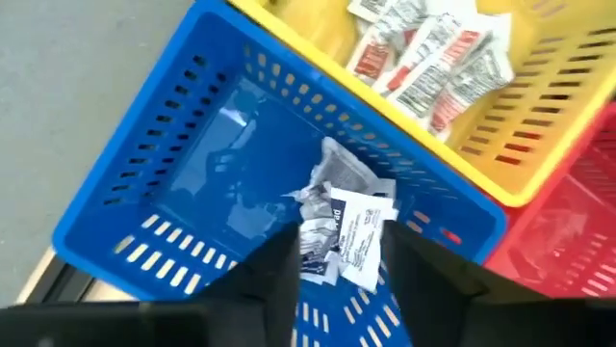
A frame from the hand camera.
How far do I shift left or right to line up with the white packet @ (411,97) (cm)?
4.0 to the right
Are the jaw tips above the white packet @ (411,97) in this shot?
no
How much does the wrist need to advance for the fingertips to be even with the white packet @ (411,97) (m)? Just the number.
0.063
